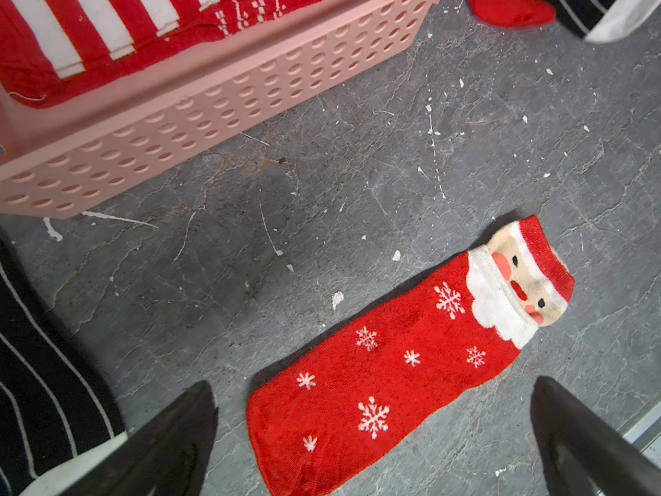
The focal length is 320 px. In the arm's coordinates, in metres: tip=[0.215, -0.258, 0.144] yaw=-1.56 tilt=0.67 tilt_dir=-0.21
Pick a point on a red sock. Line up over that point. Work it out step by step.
Red sock: pixel (340, 407)
Spot straight below the gripper: (340, 333)
Gap right in the picture ≈ 0.001 m
Gap up in the picture ≈ -0.042 m
Picture right, in the arm's axes = (cos(yaw), sin(yaw)) = (cos(-1.56), sin(-1.56)) = (0.011, -1.000)
Picture up, in the arm's axes = (-sin(yaw), cos(yaw)) = (1.000, 0.011)
Move = gap right * picture right + gap up * picture up = 0.001 * (0.011, -1.000) + (-0.042) * (1.000, 0.011) = (-0.042, -0.001) m
Target = tip + move = (0.215, -0.258) + (-0.042, -0.001) = (0.173, -0.259) m
Distance to move = sqrt((-0.042)^2 + (-0.001)^2) = 0.042 m
Lined up before moving (within 0.02 m)? 0.042 >= 0.02, so no
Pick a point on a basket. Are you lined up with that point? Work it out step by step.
Basket: pixel (14, 165)
Spot straight below the gripper: (340, 333)
Gap right in the picture ≈ -0.139 m
Gap up in the picture ≈ 0.077 m
Picture right, in the arm's axes = (cos(yaw), sin(yaw)) = (cos(-1.56), sin(-1.56)) = (0.011, -1.000)
Picture up, in the arm's axes = (-sin(yaw), cos(yaw)) = (1.000, 0.011)
Move = gap right * picture right + gap up * picture up = -0.139 * (0.011, -1.000) + 0.077 * (1.000, 0.011) = (0.075, 0.140) m
Target = tip + move = (0.215, -0.258) + (0.075, 0.140) = (0.290, -0.118) m
Distance to move = sqrt(0.075^2 + 0.140^2) = 0.159 m
Lined up (within 0.02 m)? 0.159 >= 0.02, so no
